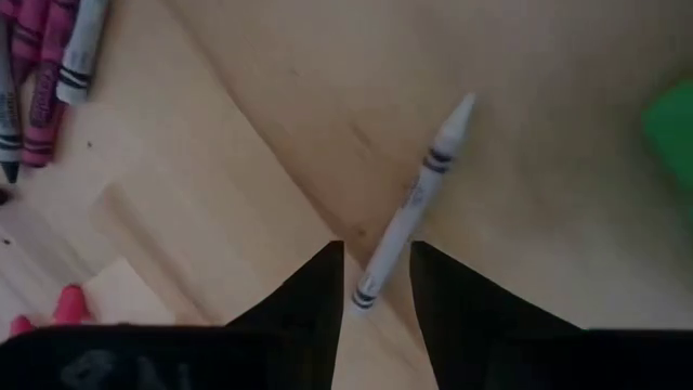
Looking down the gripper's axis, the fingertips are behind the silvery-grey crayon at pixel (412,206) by 1.9 cm.
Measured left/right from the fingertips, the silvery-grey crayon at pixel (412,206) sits 1.2 cm to the right.
